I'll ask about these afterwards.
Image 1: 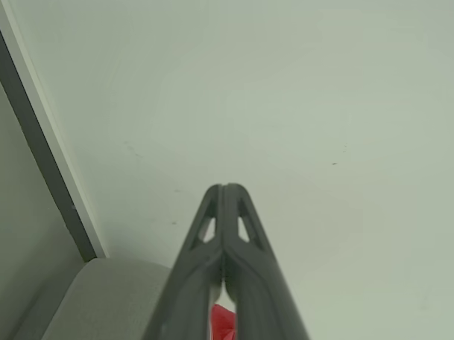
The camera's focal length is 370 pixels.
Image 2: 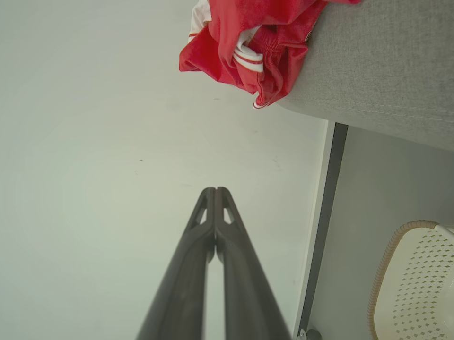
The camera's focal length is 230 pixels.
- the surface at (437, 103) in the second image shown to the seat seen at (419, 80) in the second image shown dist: 1.7 cm.
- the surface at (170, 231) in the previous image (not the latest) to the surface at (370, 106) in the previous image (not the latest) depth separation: 27.3 cm.
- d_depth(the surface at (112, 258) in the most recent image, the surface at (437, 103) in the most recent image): 58.2 cm.
